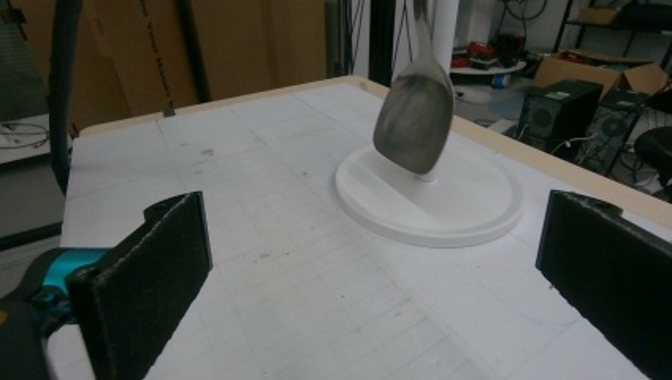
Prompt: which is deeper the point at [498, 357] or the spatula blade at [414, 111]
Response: the spatula blade at [414, 111]

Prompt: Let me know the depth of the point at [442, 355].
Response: around 22.7 cm

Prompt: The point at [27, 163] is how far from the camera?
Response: around 205.8 cm

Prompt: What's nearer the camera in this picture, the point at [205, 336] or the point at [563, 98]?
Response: the point at [205, 336]

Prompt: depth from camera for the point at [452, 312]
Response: around 25.5 cm

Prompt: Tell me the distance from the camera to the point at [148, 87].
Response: around 149.1 cm

